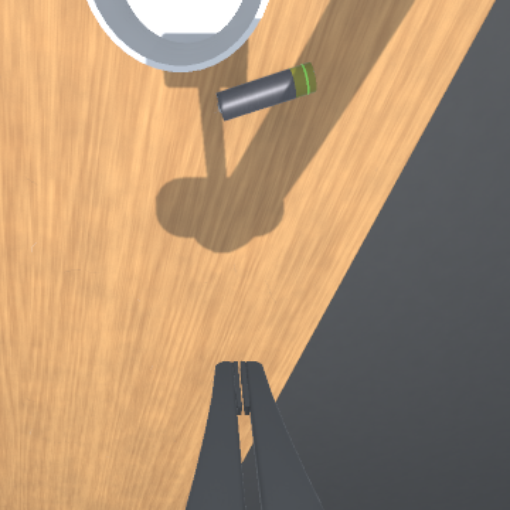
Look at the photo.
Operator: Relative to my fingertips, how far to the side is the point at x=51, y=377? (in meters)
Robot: The lateral shift required before the jaws line up with the point at x=51, y=377 is 0.196 meters left.
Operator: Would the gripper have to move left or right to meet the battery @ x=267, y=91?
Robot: Compared with the jaws, the battery @ x=267, y=91 is off to the right.
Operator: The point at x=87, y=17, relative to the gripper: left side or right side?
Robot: The point at x=87, y=17 lies to the gripper's left.
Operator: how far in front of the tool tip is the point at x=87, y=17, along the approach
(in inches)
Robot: The forward offset of the point at x=87, y=17 from the gripper's fingertips along the gripper's axis is 9.3 inches.
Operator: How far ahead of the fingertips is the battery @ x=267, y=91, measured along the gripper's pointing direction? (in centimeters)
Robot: The approach depth from the fingertips to the battery @ x=267, y=91 is about 21.7 centimeters.
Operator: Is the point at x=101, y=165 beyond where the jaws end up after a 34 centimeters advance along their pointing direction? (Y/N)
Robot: N
